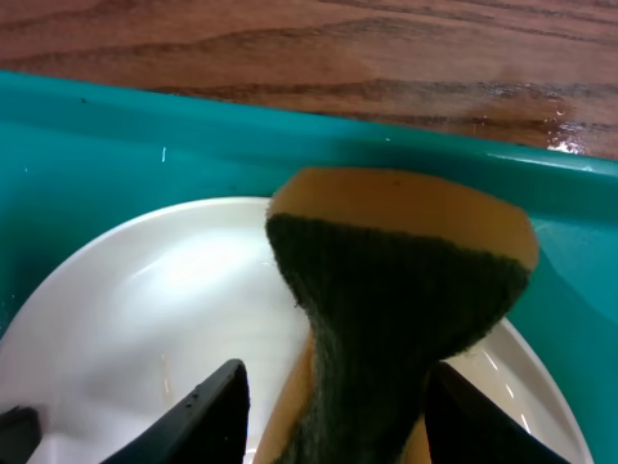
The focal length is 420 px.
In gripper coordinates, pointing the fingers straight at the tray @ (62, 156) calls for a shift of 10 centimetres to the left and 3 centimetres up.
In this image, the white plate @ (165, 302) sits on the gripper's left.
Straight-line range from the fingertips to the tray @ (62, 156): 13 centimetres.
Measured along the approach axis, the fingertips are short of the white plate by 4 centimetres.
